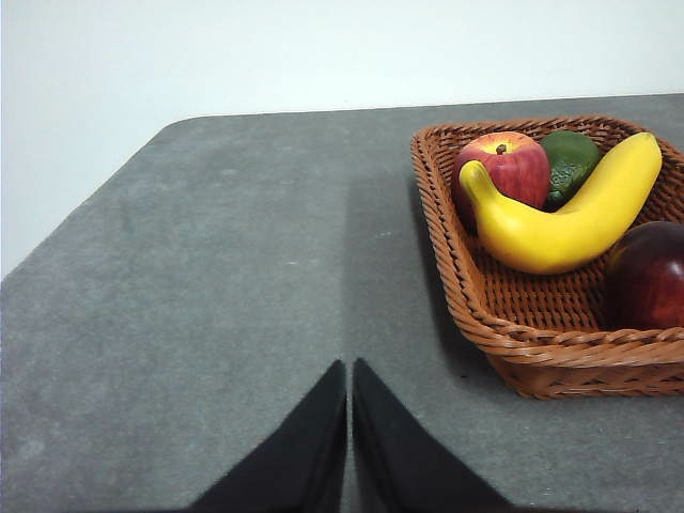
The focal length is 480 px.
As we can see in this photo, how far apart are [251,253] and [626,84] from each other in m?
0.610

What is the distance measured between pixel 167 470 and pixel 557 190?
1.033ft

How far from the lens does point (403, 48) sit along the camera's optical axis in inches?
25.94

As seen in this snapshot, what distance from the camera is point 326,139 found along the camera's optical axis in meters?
0.613

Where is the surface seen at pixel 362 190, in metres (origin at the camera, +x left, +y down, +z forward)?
(-0.013, -0.066, 0.478)

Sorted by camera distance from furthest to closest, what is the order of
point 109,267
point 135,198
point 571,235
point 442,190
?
point 135,198, point 109,267, point 442,190, point 571,235

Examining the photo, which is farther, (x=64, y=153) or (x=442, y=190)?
(x=64, y=153)

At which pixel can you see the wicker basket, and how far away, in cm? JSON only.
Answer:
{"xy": [534, 346], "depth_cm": 20.5}

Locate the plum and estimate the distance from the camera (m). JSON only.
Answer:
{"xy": [651, 276], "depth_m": 0.250}

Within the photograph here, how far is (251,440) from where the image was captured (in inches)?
9.59

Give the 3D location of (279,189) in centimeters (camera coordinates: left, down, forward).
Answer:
(7.1, -6.8, 49.0)

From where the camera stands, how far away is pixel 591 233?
0.302 meters

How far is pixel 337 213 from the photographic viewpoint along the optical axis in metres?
0.441

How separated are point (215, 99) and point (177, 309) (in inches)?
17.64

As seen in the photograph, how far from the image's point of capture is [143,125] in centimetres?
71.3

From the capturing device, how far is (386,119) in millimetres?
666

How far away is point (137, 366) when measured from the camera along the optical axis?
29.1 centimetres

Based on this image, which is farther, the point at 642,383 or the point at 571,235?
the point at 571,235

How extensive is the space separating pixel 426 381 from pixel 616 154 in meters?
0.225
